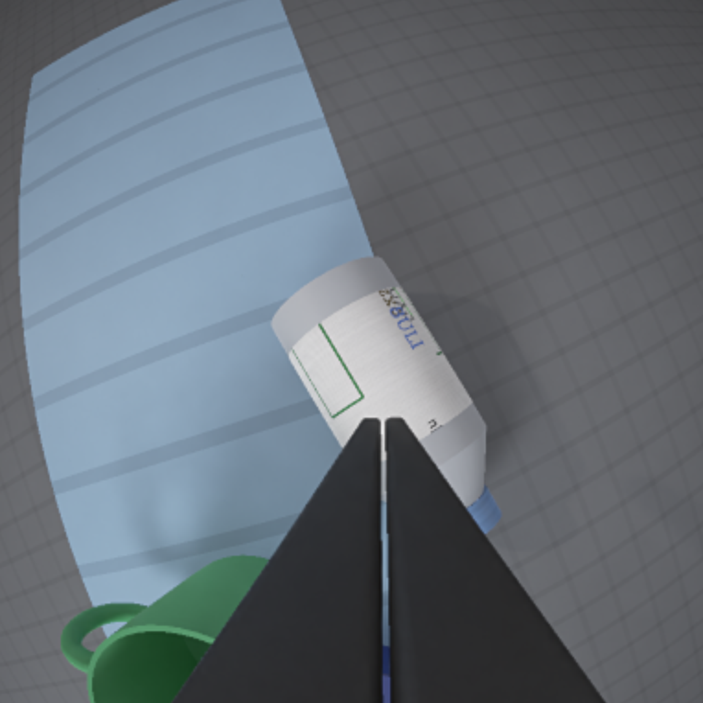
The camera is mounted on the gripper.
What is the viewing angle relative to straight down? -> 9°
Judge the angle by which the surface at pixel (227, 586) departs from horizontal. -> 88°
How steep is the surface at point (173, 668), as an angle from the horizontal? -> 88°
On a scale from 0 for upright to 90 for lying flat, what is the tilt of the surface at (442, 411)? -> 64°
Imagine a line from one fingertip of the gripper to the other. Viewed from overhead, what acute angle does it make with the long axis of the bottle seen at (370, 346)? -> 60°
